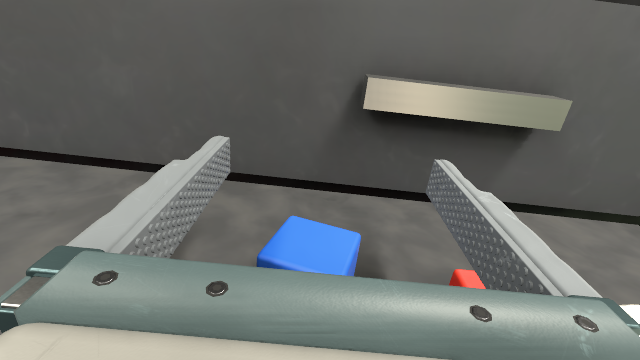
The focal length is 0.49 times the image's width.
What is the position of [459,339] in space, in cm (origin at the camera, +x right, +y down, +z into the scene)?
(2.8, 3.2, 6.5)

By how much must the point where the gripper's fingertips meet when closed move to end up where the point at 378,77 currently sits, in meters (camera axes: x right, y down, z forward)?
(0.050, -0.091, 0.109)

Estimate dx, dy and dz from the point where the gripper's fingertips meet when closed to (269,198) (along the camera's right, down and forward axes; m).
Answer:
(-0.057, 0.027, 0.111)

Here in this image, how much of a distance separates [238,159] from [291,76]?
115 mm

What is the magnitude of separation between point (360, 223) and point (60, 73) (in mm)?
355

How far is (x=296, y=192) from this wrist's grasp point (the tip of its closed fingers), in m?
0.14

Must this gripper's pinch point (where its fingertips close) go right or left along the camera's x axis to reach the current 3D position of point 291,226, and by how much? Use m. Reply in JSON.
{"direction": "left", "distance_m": 0.025}

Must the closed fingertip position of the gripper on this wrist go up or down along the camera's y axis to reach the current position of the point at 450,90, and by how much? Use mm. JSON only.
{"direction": "up", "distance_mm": 77}

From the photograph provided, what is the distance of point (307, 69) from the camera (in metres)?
0.34

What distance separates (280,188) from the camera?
1.120 ft

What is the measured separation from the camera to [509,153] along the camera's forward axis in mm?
373

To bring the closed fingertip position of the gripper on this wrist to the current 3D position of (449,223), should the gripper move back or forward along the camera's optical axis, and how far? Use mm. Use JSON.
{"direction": "back", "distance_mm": 37}

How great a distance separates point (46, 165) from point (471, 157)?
1.504 feet

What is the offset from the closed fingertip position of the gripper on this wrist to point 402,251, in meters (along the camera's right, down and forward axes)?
(0.060, 0.067, 0.054)

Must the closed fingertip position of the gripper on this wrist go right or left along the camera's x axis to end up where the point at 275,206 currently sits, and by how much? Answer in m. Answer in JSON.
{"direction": "left", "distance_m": 0.049}

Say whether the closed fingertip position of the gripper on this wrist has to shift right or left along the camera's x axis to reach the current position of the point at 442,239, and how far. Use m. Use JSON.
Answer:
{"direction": "right", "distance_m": 0.101}

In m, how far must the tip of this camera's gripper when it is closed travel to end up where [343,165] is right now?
0.18

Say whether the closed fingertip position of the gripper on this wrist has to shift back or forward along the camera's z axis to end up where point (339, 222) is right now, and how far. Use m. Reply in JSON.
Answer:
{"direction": "forward", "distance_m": 0.084}

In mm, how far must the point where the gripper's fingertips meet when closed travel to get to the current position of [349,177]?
184

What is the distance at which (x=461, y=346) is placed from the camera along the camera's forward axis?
63mm
